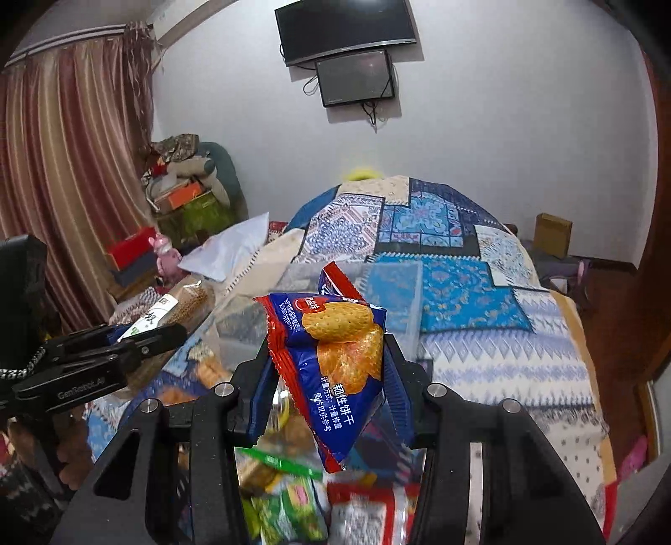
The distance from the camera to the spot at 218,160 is 1.5 m.
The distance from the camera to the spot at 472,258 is 0.5 m.
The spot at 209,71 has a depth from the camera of 1.2 m.
